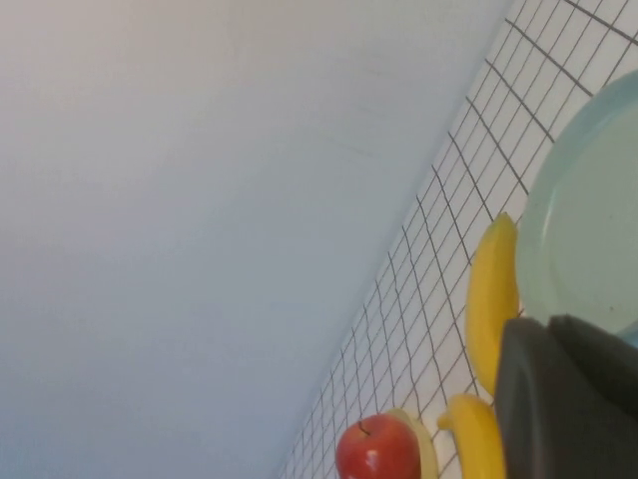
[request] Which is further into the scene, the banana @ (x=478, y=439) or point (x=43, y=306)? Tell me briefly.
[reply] Out of the banana @ (x=478, y=439) and point (x=43, y=306), the one further from the camera is point (x=43, y=306).
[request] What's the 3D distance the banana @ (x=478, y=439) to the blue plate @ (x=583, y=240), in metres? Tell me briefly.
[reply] The estimated distance from the blue plate @ (x=583, y=240) to the banana @ (x=478, y=439) is 0.159 meters.
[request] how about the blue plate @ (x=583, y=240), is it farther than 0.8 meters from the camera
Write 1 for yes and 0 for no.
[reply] 0
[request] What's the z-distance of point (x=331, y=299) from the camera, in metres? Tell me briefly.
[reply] Measured from the camera, point (x=331, y=299) is 0.909 meters away.
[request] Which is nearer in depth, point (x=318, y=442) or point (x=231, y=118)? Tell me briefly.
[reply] Between point (x=231, y=118) and point (x=318, y=442), the nearer to the camera turns out to be point (x=231, y=118).
